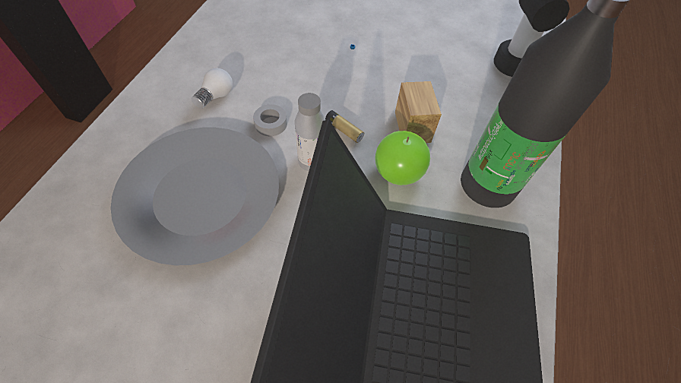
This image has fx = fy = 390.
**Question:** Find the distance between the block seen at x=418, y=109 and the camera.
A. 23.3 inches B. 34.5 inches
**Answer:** A

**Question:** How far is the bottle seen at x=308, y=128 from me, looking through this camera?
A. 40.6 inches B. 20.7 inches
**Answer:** B

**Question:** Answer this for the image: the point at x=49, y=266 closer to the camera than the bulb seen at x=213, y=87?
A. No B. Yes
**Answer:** B

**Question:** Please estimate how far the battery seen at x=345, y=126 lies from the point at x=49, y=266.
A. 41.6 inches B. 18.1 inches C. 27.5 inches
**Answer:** B

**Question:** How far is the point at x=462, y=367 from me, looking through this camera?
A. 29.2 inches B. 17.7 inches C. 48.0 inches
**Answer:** B

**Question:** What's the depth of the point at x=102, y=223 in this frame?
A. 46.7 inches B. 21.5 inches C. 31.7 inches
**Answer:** B

